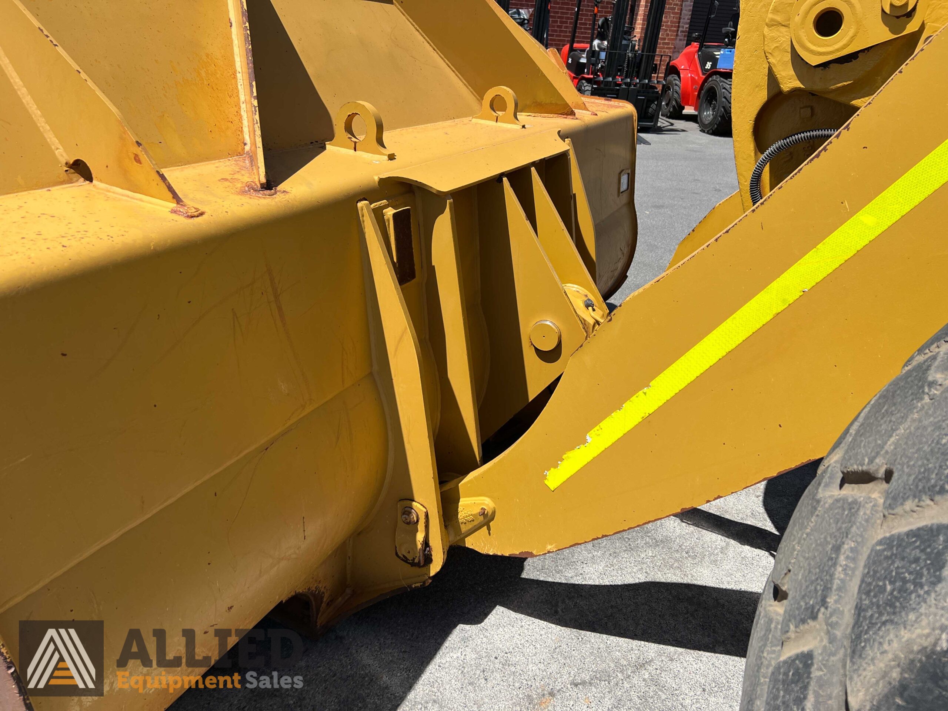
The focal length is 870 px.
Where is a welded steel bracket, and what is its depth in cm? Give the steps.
Pixel: (412, 534)
Edge pixels: (408, 498), (416, 567)
Size in pixels = sqrt((416 - 408)^2 + (567 - 498)^2) = 69 px
Real size: about 16.8 cm
Depth = focal length * real size / size in pixels = 870 * 16.8 / 69 = 211.8 cm
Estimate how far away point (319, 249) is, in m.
1.79
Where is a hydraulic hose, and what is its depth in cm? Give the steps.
Pixel: (781, 149)
Edge pixels: (748, 186), (834, 128)
Size in pixels = sqrt((834 - 748)^2 + (186 - 128)^2) = 104 px
Real size: about 25.7 cm
Depth = focal length * real size / size in pixels = 870 * 25.7 / 104 = 215.0 cm
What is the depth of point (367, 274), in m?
1.93
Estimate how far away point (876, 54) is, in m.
1.79
